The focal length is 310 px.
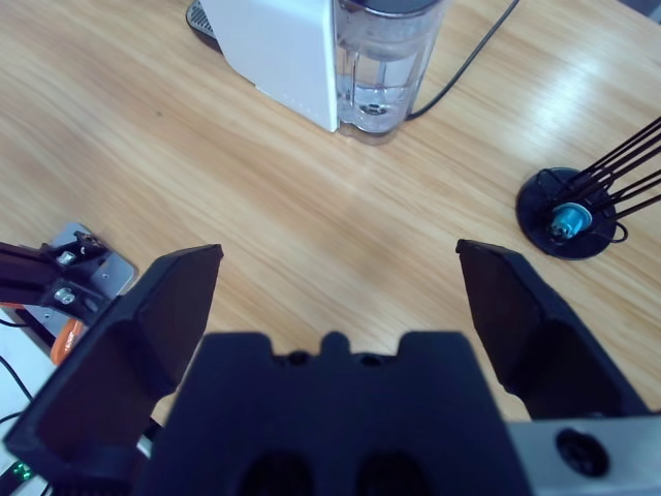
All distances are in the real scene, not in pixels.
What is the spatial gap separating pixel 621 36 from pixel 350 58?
0.426 metres

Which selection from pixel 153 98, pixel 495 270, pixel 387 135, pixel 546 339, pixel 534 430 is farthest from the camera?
pixel 153 98

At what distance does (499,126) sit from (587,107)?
11.8cm

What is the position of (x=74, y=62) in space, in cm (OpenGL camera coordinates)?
(-37.5, 28.4, -42.1)

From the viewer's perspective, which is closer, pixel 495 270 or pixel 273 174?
pixel 495 270

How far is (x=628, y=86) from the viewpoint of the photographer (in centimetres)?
38.5

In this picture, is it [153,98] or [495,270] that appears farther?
[153,98]

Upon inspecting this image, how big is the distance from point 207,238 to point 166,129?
6.31 inches

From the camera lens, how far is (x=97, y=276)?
1.132 ft

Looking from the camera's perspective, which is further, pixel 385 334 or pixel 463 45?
pixel 463 45

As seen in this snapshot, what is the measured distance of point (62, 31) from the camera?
435mm

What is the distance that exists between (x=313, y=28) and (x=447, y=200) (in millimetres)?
221

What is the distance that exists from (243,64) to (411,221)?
0.281m

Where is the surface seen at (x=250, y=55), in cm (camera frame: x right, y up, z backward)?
(-10.0, 23.4, -34.5)

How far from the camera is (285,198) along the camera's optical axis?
0.367 m

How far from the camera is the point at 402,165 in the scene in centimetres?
37.2

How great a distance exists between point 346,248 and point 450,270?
0.119 m

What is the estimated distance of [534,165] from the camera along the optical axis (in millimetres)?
367

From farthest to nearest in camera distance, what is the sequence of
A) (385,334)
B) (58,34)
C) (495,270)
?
(58,34) → (385,334) → (495,270)

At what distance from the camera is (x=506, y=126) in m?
0.379

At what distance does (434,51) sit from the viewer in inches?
15.94

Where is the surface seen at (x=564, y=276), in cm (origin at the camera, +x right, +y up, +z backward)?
(25.0, -1.6, -33.8)

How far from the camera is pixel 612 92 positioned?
38.4 centimetres
